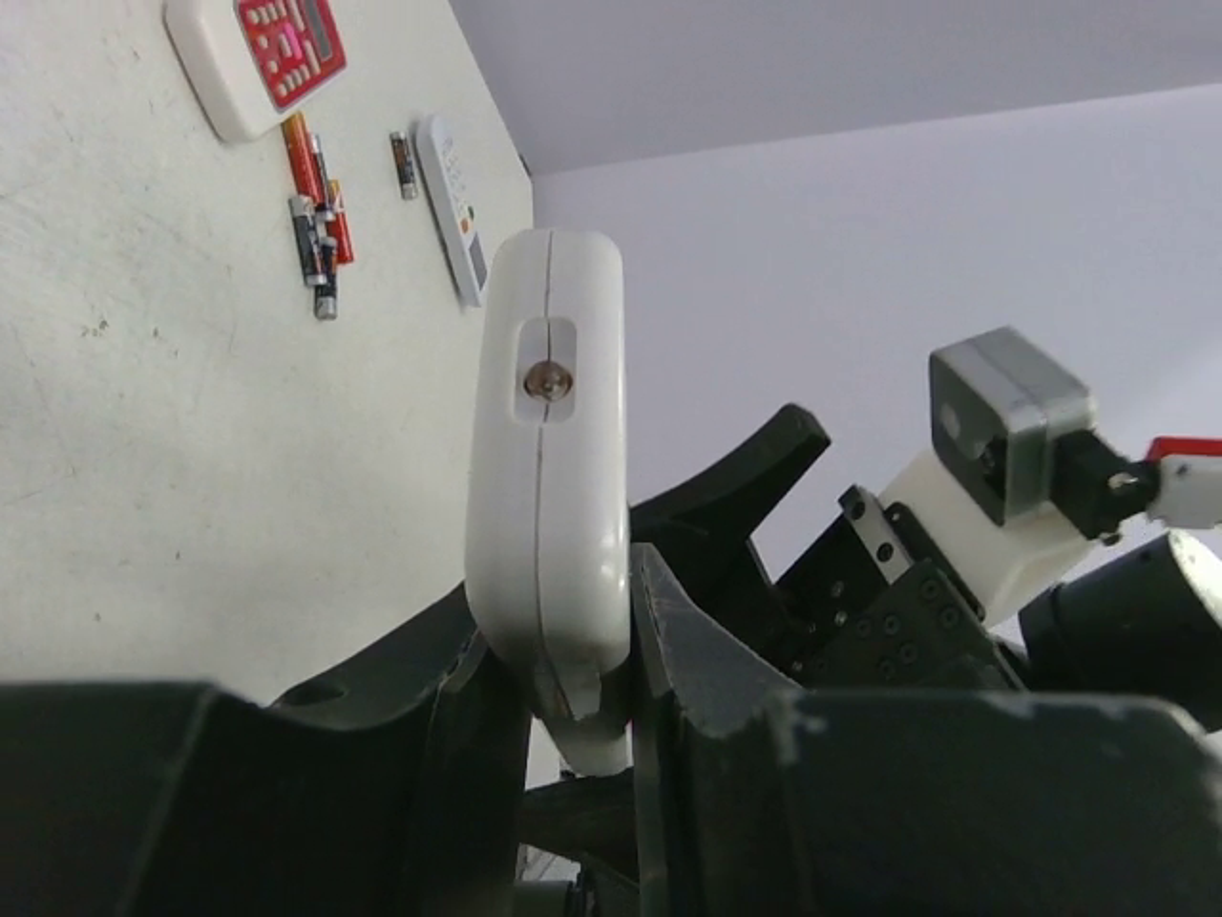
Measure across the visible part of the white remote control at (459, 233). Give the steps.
Physical size ~ 14.3 cm
Endpoints: (426, 117), (480, 304)
Apparent size = sqrt((480 - 426)**2 + (304 - 117)**2) = 195 px
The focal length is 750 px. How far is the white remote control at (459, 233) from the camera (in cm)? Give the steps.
Distance from the camera = focal length * physical size / apparent size = 750 * 14.3 / 195 = 55.0 cm
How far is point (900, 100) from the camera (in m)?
0.851
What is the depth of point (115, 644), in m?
0.236
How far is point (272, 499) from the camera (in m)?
0.327
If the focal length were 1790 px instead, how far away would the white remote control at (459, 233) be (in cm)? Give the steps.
Distance from the camera = focal length * physical size / apparent size = 1790 * 14.3 / 195 = 131.3 cm
